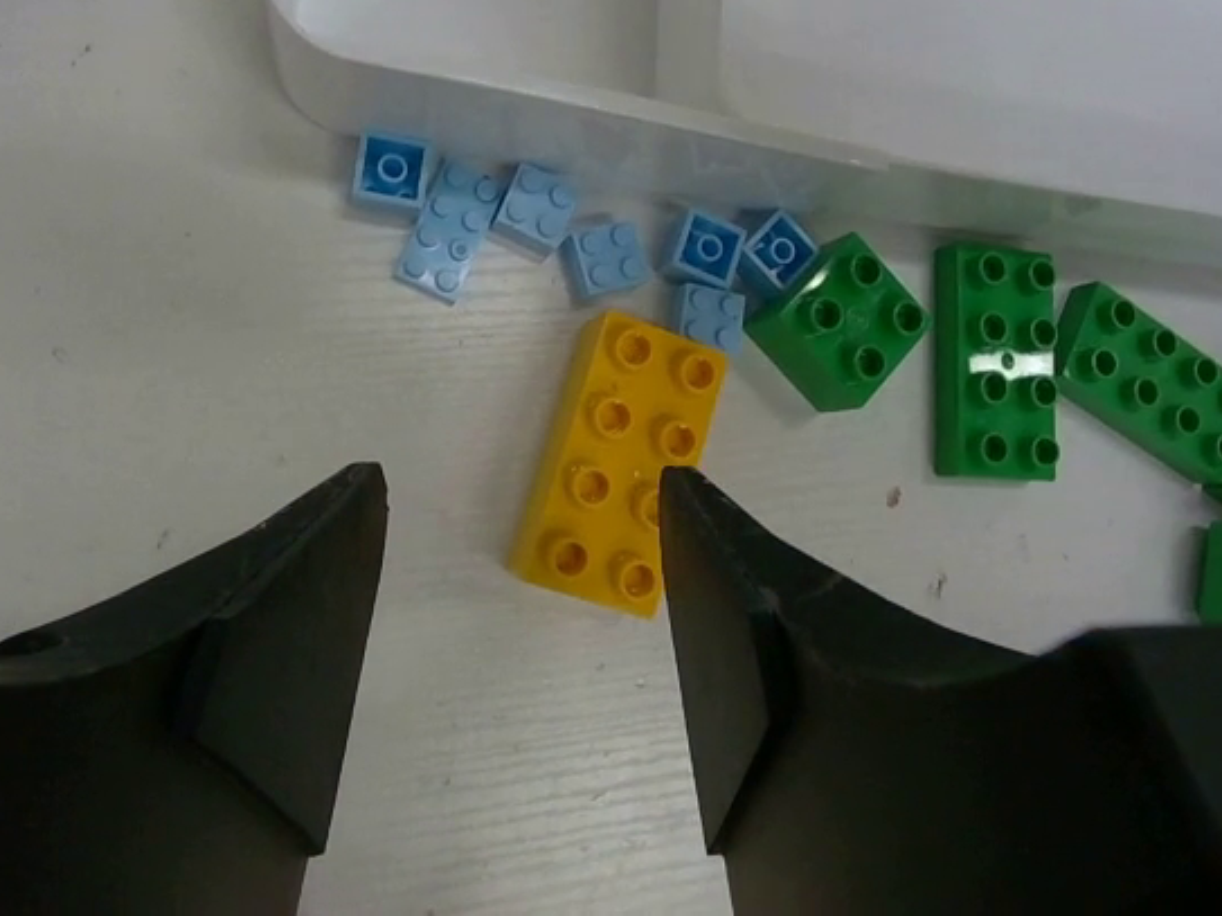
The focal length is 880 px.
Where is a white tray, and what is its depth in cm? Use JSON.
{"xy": [795, 21], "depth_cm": 23.8}
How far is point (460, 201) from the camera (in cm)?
21.1
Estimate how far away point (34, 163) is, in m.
0.190
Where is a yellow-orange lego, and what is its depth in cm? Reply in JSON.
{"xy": [640, 392], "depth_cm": 20.0}
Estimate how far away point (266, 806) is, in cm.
9.0
